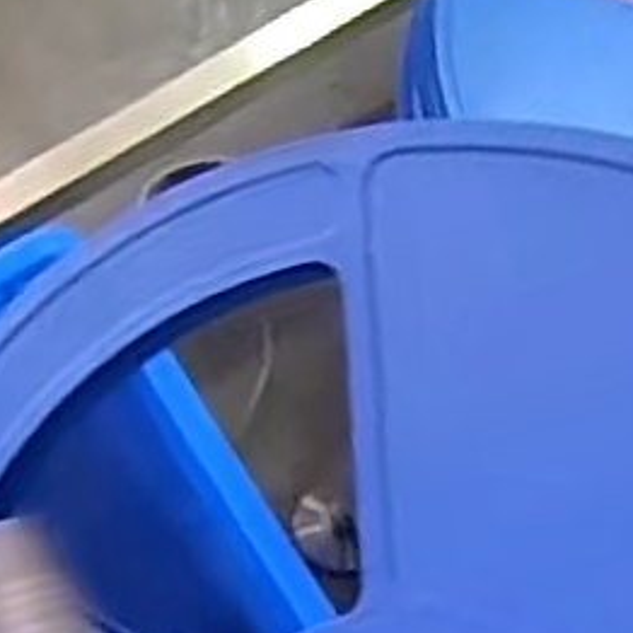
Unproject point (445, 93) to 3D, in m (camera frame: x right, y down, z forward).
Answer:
(0.063, -0.110, 0.779)

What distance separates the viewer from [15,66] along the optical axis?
918 mm

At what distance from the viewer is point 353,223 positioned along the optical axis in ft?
1.193

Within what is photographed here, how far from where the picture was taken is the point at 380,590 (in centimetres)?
35.2

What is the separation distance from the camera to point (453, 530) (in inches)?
13.72

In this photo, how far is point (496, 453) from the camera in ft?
1.139

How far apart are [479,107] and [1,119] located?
29.5 centimetres

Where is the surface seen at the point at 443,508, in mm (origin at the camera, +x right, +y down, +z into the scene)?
(29, 44, 350)

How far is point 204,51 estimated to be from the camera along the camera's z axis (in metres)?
0.938

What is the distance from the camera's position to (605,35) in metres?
0.802

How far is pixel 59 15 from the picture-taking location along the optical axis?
3.078ft

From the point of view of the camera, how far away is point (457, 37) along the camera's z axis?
2.581 feet

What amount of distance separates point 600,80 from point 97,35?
31.7cm

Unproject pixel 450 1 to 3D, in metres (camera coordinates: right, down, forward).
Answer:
(0.066, -0.158, 0.796)

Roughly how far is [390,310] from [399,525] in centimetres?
5.0
